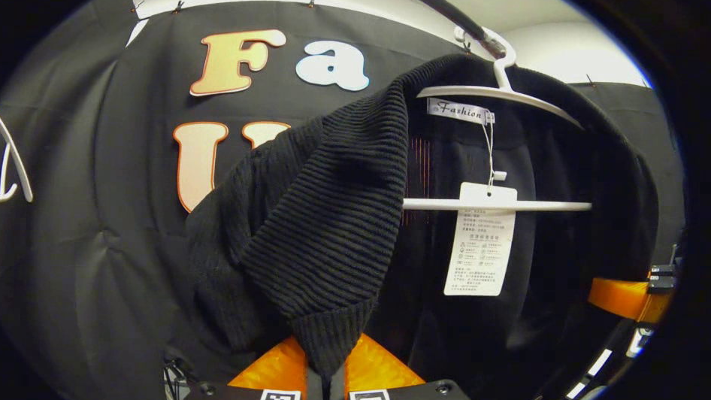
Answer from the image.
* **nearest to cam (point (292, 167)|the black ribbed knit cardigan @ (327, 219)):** black ribbed knit cardigan @ (327, 219)
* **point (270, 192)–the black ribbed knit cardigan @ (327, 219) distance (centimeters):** 4.6
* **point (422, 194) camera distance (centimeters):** 17.0
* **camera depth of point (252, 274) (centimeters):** 10.4
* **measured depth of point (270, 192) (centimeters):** 13.0
